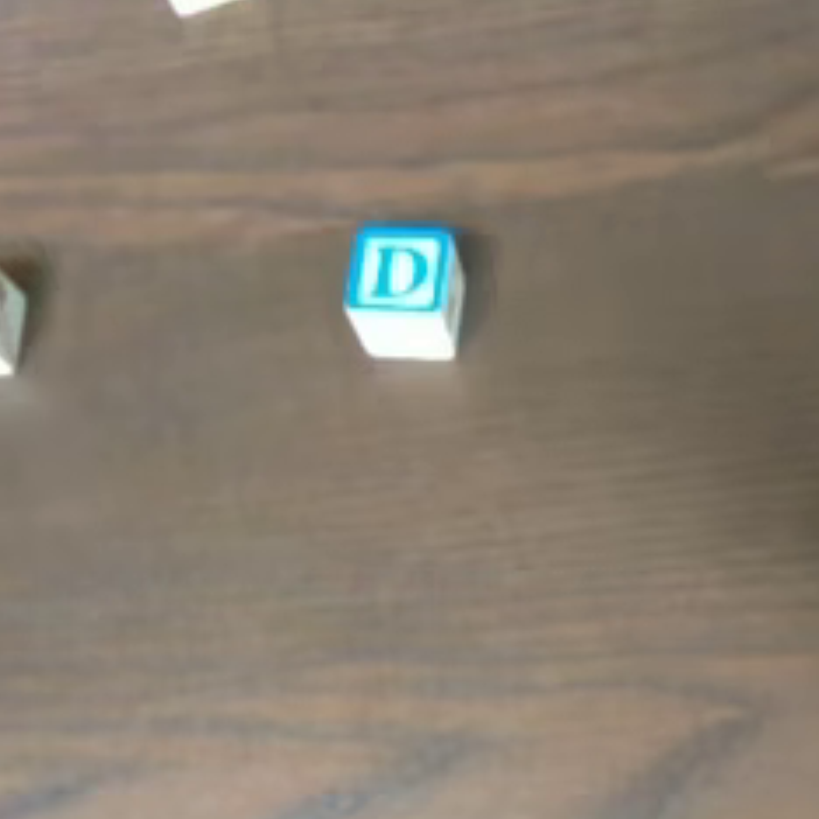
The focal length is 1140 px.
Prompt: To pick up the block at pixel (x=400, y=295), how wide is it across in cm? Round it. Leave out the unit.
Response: 4

